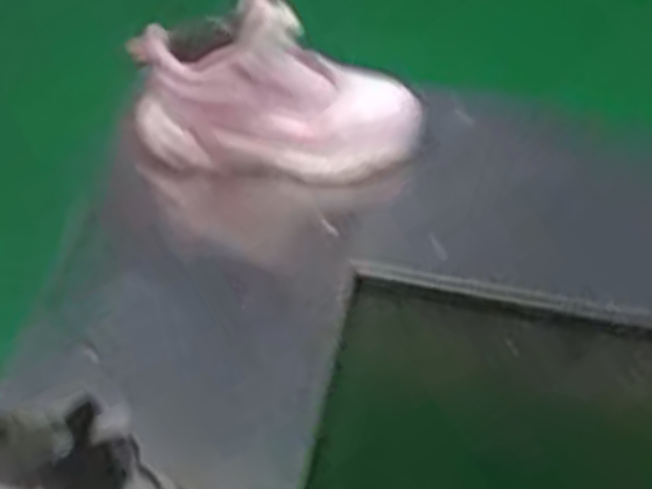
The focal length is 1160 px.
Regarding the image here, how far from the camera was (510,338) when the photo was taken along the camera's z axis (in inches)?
35.89

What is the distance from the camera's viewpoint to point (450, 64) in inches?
101.74

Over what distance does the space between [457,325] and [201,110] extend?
0.272m

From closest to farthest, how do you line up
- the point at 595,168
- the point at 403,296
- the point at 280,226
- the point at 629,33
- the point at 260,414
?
the point at 260,414 < the point at 403,296 < the point at 280,226 < the point at 629,33 < the point at 595,168

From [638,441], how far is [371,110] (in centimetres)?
32.8

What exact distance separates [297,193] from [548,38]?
1531mm

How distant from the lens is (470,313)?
0.919 meters

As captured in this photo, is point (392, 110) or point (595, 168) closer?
point (392, 110)

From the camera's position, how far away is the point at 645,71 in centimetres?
231.8

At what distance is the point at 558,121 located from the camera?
256.4cm

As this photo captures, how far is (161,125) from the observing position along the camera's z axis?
959 millimetres

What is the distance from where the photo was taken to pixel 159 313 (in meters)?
0.908

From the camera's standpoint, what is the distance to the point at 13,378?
86.7 cm

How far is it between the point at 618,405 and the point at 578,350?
0.051 m

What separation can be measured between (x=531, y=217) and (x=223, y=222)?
175.6 cm

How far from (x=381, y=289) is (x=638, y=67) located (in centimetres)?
157.1

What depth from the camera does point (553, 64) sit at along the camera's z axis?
2.453 meters

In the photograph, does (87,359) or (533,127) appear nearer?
(87,359)

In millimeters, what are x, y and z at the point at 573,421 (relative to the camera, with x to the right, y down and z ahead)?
(182, 131, 876)

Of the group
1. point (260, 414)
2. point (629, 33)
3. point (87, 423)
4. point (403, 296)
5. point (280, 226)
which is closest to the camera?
point (87, 423)

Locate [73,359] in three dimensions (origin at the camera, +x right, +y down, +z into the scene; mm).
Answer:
(-190, 87, 868)

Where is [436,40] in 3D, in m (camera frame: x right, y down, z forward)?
(0.246, -0.458, 2.620)

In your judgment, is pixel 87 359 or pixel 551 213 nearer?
pixel 87 359
